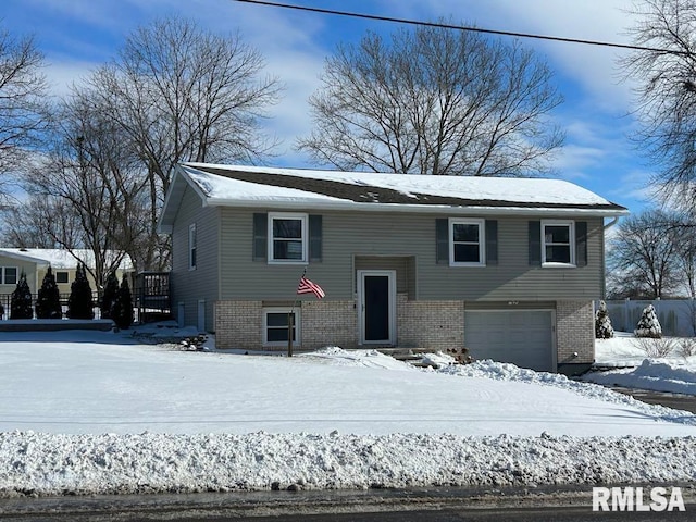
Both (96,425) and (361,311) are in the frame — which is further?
(361,311)

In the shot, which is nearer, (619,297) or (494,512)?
(494,512)

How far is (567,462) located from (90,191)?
1415 inches

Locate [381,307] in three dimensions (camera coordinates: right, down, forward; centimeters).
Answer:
(98, 137, 2245)

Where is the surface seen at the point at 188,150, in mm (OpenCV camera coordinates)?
(-8497, -5887, 40406)

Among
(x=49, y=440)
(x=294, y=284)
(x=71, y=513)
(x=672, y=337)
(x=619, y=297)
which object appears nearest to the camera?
(x=71, y=513)

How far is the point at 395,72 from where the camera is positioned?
41750 mm

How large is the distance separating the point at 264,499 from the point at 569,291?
58.5 feet

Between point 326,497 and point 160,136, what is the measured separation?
3467 cm

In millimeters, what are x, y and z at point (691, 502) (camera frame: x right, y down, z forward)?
(3533, 2491, 7801)

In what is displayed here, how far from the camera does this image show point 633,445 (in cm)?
960

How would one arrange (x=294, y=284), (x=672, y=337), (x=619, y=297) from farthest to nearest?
1. (x=619, y=297)
2. (x=672, y=337)
3. (x=294, y=284)

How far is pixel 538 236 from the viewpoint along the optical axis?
23.3 metres

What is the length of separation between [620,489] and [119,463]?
17.8ft

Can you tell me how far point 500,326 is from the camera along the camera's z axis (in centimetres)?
2369

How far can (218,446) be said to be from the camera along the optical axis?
882 cm

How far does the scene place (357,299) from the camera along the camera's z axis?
22.0 meters

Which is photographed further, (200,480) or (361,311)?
(361,311)

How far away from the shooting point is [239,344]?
20.6 metres

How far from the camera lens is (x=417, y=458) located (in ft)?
28.7

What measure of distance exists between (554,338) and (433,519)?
1794cm

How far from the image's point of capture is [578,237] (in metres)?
23.6

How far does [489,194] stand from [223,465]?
57.7 feet
